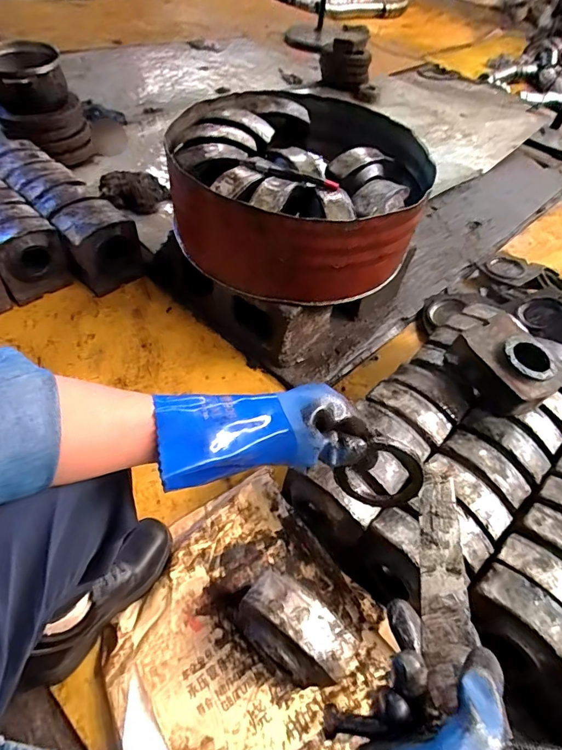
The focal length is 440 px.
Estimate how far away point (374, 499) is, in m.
0.443
